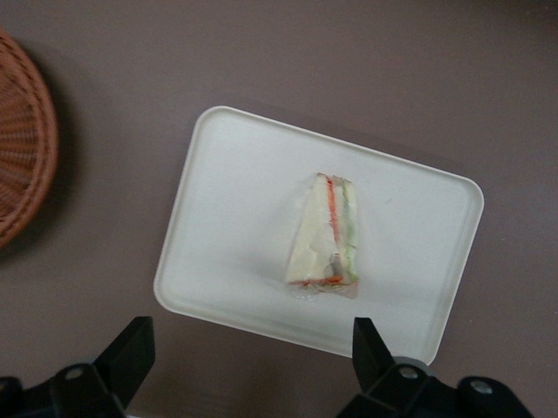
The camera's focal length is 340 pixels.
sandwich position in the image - [325, 233]
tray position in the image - [227, 217]
